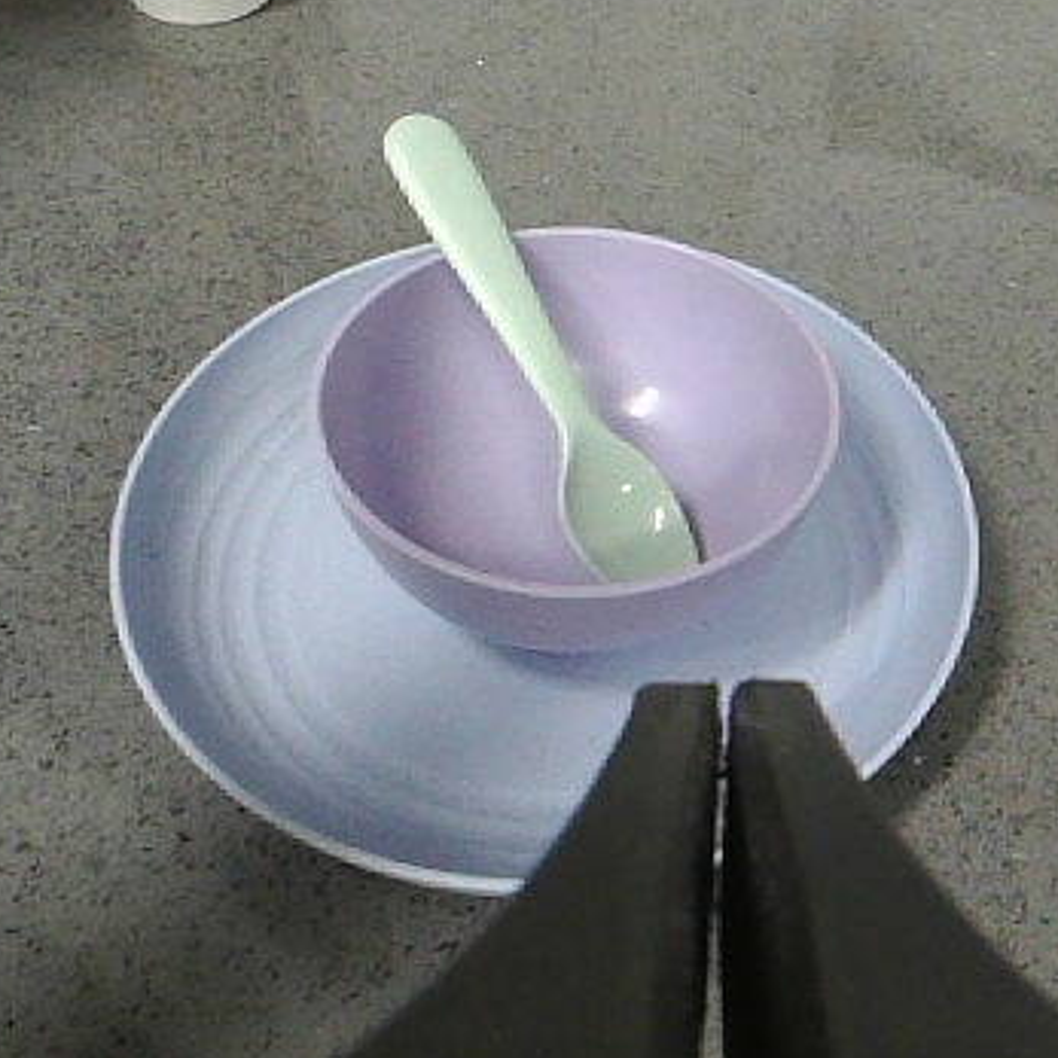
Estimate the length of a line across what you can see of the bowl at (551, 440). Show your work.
Actual span ≈ 12.4 cm
Endpoints: (324, 440), (836, 440)
Span in the image = 836 − 324 = 512 px
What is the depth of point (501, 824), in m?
0.341
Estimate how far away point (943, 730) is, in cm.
38.1
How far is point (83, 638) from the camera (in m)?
0.380
